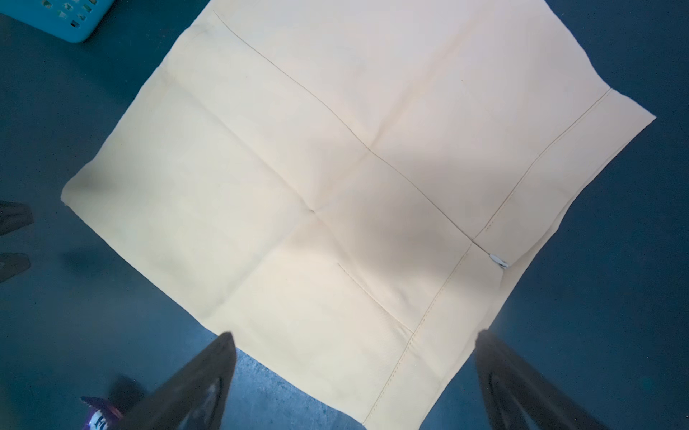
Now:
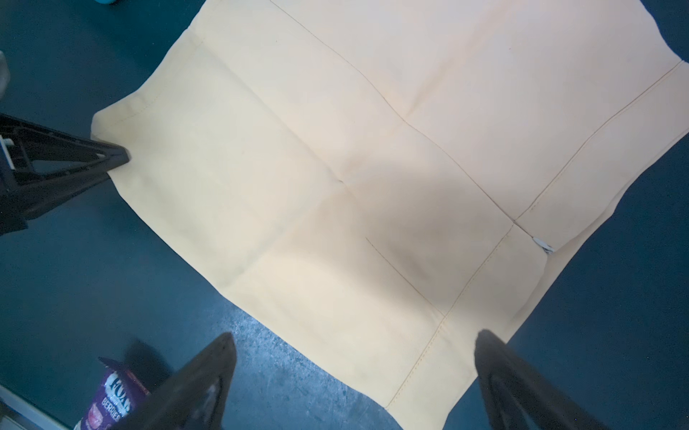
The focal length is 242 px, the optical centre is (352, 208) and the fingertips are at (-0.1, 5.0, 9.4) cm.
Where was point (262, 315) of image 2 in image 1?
[243, 343]
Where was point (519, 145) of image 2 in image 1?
[473, 170]
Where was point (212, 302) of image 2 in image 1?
[194, 333]
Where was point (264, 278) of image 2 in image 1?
[244, 307]
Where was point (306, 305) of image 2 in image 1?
[284, 330]
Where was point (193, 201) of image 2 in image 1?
[172, 237]
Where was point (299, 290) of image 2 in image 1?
[277, 316]
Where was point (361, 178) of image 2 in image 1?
[331, 207]
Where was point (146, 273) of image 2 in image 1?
[128, 309]
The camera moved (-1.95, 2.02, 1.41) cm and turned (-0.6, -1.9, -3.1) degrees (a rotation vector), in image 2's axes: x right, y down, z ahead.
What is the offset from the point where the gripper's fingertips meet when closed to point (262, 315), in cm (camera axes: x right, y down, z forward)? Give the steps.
Same point in image 1: (243, 343)
Lens distortion: small, but non-square pixels can throw off triangulation
Estimated depth ≈ 21.0 cm
Right of the camera ≈ -7.9 cm
Down from the camera ≈ 8.8 cm
Offset = (right, down, depth) − fingertips = (-7.9, 8.8, 21.0) − (-0.1, 5.0, 9.4) = (-7.8, 3.8, 11.6) cm
Would closing now pinch that exact spot? no
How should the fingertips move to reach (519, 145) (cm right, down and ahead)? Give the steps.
Same point in image 1: (473, 170)
Lens distortion: small
With the camera's turn undone = (473, 170) rotated by (0.6, 1.9, 3.1) degrees = (485, 174)
Shift in x = 485 − 519 = -34 px
Pixels from centre = 485 − 352 = 133 px
Depth = (focal length × move right − pixels from centre × move ahead) ÷ shift = (242 × (-1.95) − 133 × 1.41) ÷ (-34) = (-471.9 − 187.53) ÷ (-34) = -659.43 ÷ (-34) = 19.4 cm
Right of the camera ≈ 13.3 cm
Down from the camera ≈ -4.7 cm
Offset = (right, down, depth) − fingertips = (13.3, -4.7, 19.4) − (-0.1, 5.0, 9.4) = (13.4, -9.7, 10.0) cm
Would closing now pinch that exact spot? no
